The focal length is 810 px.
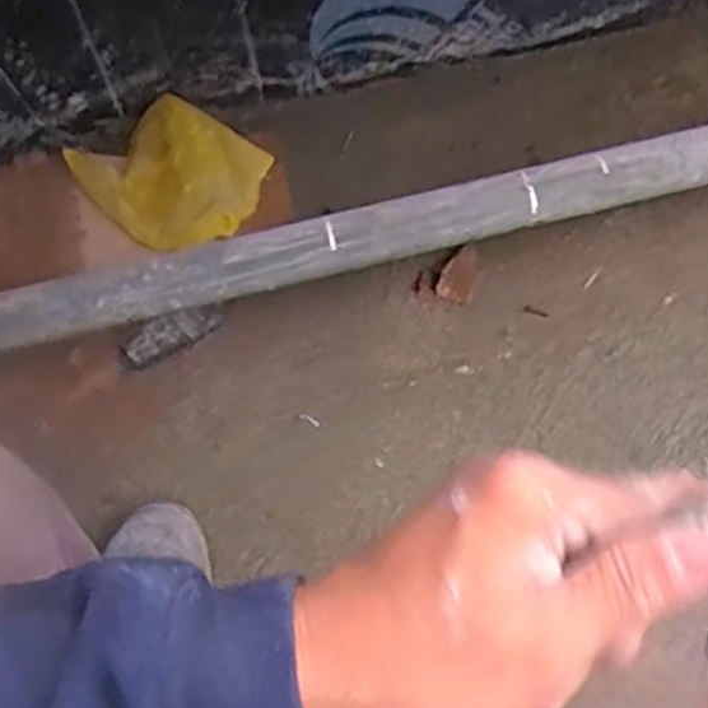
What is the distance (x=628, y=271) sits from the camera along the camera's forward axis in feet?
2.947

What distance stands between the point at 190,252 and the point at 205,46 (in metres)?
0.343

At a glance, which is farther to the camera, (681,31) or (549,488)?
(681,31)

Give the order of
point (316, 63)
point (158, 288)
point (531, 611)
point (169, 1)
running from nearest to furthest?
point (531, 611), point (158, 288), point (169, 1), point (316, 63)

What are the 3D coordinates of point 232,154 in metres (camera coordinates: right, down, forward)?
(-0.141, -0.231, 0.942)

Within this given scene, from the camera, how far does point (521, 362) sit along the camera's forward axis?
0.861m

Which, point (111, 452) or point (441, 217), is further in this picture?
point (111, 452)

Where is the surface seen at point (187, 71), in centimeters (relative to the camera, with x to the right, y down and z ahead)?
(-19.0, -32.2, 92.9)

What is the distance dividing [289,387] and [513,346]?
0.241 meters

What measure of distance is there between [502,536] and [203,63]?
827 mm

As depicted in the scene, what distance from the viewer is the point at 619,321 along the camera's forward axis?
2.866ft

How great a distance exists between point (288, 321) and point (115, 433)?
21.7cm

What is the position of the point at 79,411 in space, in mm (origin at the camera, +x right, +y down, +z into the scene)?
(-288, 61, 846)

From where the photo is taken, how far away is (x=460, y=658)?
0.211 metres

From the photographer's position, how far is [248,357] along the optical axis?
87.4 cm

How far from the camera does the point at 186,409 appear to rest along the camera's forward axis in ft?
2.830

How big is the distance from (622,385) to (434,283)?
22.5cm

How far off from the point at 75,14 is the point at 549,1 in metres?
0.532

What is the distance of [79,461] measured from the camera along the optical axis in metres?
0.837

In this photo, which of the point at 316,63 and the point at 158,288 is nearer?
the point at 158,288

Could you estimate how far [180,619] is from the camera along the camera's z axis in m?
0.230

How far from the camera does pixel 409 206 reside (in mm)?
662

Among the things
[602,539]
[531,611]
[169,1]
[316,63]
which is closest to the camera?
[531,611]
